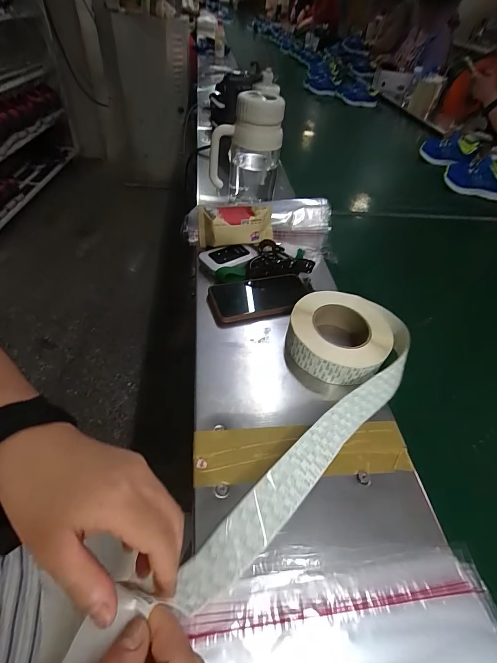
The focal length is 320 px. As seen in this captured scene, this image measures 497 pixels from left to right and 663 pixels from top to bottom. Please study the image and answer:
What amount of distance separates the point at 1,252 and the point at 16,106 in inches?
26.79

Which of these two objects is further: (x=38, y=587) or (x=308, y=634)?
(x=38, y=587)

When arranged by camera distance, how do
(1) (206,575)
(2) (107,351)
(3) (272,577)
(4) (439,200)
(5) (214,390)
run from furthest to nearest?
(2) (107,351) > (4) (439,200) > (5) (214,390) > (3) (272,577) > (1) (206,575)

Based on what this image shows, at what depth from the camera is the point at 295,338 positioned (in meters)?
0.429

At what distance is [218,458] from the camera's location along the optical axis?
344 millimetres

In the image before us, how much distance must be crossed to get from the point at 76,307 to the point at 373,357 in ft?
4.834

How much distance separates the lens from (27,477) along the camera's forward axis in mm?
188

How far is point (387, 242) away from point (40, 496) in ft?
2.870

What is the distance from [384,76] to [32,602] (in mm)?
2929

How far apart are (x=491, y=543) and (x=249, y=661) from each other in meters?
0.406

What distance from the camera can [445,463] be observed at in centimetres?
49.9

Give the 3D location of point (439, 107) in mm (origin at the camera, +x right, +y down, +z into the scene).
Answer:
(1253, -1469, 2131)

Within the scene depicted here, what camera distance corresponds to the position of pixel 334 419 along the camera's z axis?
373 millimetres

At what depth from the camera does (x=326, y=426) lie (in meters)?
0.366

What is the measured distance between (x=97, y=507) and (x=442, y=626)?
0.953 feet

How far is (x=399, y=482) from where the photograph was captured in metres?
0.350

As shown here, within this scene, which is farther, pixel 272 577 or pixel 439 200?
pixel 439 200

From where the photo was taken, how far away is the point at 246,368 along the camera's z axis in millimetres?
428

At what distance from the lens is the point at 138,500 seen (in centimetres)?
19.6

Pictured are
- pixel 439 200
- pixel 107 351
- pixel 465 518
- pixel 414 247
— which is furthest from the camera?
pixel 107 351

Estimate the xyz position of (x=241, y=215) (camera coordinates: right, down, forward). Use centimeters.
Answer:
(-1.2, -20.0, 56.0)

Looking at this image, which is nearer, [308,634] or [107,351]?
[308,634]

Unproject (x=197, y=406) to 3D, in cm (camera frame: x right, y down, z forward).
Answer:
(-6.0, 8.8, 38.2)
